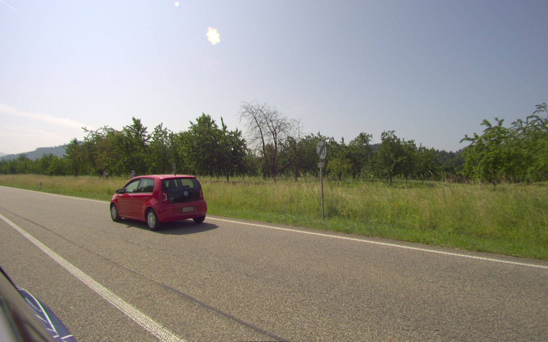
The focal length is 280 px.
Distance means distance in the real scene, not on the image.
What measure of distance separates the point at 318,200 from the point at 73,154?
53590 millimetres

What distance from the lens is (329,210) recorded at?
10032mm

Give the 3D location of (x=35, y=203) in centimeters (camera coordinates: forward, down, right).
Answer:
(1611, 183, -1323)

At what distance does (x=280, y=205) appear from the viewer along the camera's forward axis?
11.6 meters

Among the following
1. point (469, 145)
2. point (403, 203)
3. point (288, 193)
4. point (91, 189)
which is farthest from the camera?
point (91, 189)

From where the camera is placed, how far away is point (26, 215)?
10955 millimetres

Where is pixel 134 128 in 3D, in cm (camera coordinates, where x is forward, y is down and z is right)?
(3954, -555, -1886)

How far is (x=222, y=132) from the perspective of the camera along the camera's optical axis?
36920 mm

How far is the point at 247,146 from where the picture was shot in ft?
113

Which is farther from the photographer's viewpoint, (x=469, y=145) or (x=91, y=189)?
(x=91, y=189)

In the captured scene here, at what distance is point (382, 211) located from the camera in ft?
29.7

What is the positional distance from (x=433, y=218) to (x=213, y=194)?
19.6ft

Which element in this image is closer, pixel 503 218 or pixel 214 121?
pixel 503 218

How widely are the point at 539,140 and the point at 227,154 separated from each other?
1227 inches

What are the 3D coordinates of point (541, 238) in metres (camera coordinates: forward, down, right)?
(6.33, 1.48, 6.05)

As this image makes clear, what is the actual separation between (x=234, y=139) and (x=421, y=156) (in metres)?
28.5

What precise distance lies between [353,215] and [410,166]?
109 ft

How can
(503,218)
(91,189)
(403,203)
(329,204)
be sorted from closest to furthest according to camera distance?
(503,218) < (403,203) < (329,204) < (91,189)

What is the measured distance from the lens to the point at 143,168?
123 feet

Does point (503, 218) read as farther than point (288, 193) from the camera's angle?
No

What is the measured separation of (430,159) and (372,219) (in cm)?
4810

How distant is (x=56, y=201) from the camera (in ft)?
56.1

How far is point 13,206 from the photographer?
567 inches
